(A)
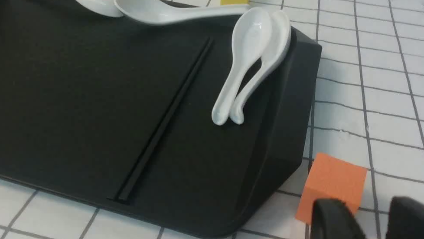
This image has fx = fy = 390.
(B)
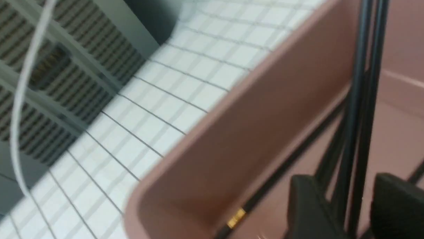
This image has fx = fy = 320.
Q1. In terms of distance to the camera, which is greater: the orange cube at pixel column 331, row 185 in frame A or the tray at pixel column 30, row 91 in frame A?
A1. The tray

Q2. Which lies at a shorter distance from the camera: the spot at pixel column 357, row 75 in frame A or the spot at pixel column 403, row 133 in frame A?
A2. The spot at pixel column 403, row 133 in frame A

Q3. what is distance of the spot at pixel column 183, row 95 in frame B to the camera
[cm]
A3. About 45.7 centimetres

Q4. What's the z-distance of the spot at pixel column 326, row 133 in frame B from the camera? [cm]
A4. About 32.6 centimetres

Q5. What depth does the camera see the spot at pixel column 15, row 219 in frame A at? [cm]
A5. About 27.6 centimetres

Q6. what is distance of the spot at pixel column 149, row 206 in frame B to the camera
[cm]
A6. About 26.4 centimetres

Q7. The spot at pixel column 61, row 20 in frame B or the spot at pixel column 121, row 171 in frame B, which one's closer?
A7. The spot at pixel column 121, row 171 in frame B

